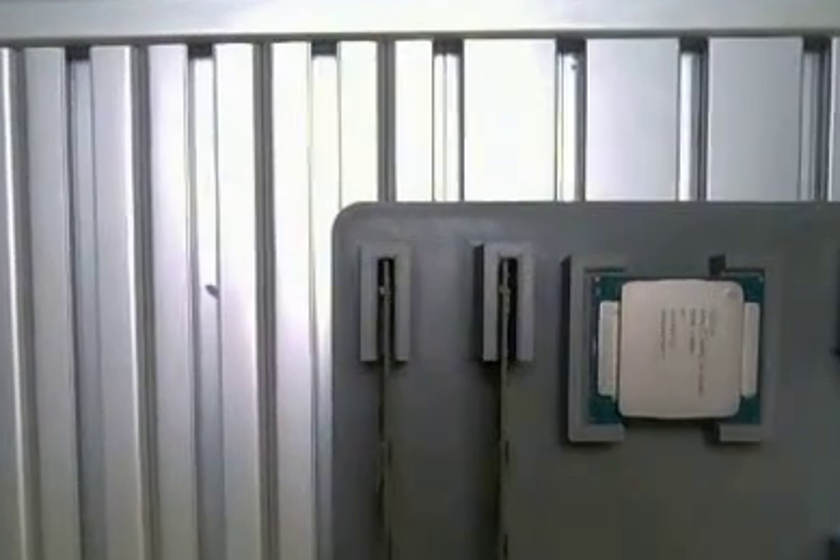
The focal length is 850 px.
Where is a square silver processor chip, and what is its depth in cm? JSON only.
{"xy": [679, 368], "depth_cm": 25.8}
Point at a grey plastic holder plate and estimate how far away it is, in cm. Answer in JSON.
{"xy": [659, 541], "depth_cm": 27.6}
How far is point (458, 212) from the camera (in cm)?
27.0
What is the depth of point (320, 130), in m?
0.278
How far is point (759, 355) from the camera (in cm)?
26.1
